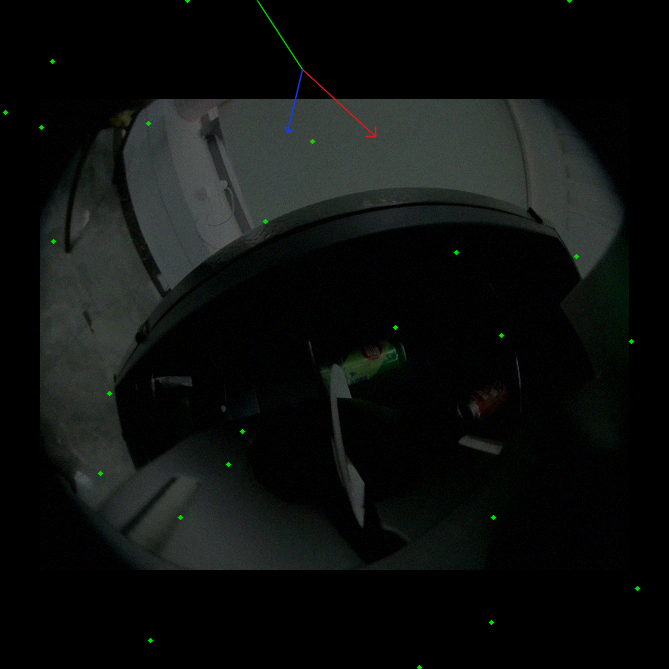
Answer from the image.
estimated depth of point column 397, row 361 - 22.0 centimeters
